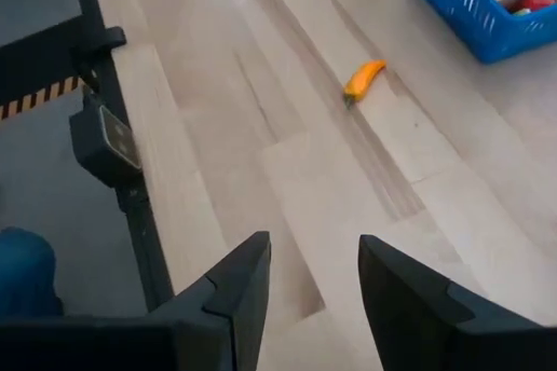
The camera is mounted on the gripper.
Please report the distance between the fingertips and the blue basket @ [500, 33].
approx 10.4 inches
To grab the orange pepper, do I steer left or right?
I'd say right.
How much should the hand move up or down, in its own frame, to line up with the orange pepper?
1.3 inches up in the wrist view.
How far is the orange pepper beyond where the jaws currently end, along the gripper axis?
I'd say 8.0 inches.
